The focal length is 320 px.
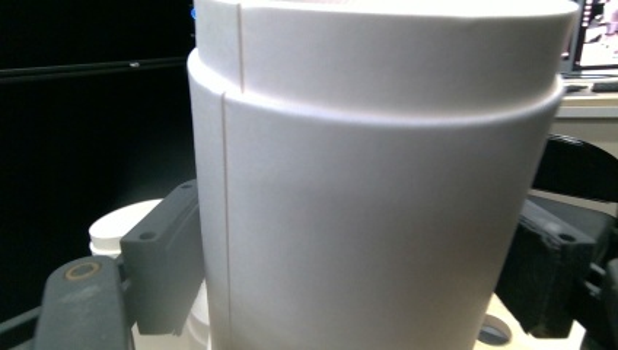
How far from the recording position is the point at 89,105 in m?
1.171

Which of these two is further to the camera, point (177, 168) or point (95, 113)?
point (177, 168)

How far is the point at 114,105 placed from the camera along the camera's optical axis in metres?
1.239

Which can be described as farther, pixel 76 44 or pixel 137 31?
pixel 137 31

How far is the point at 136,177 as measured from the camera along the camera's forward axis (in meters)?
1.364

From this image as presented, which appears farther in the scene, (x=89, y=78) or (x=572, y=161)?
(x=89, y=78)

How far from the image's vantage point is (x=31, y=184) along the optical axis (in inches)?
41.91

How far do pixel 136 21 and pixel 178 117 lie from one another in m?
0.416

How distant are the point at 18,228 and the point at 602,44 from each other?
107.18 inches

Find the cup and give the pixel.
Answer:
(372,197)

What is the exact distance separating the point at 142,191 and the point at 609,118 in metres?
1.896

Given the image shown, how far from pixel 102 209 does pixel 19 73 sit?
539 mm

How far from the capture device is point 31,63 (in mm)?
1022

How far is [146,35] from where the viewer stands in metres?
1.298

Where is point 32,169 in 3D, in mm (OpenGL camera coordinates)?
(-931, 16, -1062)

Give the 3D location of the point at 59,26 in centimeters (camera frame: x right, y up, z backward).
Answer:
(-84.5, 50.0, -106.6)

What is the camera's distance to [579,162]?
29.24 inches

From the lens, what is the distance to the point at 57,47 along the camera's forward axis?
107.2 centimetres
